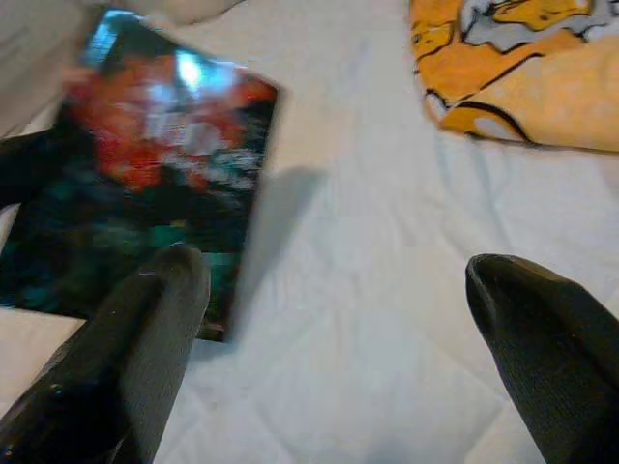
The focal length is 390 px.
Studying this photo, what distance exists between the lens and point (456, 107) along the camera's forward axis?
0.359 metres

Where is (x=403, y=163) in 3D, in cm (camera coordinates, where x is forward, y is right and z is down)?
(35.5, 8.5, -5.9)

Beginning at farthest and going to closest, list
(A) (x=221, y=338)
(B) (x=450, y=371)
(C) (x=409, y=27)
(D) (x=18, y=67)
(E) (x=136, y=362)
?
(D) (x=18, y=67) > (C) (x=409, y=27) > (A) (x=221, y=338) > (B) (x=450, y=371) > (E) (x=136, y=362)

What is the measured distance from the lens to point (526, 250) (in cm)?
26.1

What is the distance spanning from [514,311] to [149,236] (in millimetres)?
217

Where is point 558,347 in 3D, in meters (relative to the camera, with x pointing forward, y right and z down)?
(0.067, 0.043, 0.020)

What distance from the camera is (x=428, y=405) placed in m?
0.229

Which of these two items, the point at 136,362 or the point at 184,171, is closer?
the point at 136,362

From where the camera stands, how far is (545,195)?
11.06 inches

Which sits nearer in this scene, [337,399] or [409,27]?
[337,399]

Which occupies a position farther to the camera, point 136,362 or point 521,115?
point 521,115

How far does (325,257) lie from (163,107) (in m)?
0.157

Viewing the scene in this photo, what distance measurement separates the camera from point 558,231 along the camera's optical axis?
0.261 m

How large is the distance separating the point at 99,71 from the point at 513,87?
0.320 meters

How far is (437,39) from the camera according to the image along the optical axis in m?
0.476

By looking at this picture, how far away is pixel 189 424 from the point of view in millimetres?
266

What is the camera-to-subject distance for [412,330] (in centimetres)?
25.3

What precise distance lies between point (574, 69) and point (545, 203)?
130 millimetres

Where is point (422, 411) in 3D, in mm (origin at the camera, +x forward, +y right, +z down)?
(229, 65, 105)

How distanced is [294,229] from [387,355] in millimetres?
136

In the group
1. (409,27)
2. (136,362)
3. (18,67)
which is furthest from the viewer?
(18,67)

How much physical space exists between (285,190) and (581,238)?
0.238 meters

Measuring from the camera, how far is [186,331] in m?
0.087
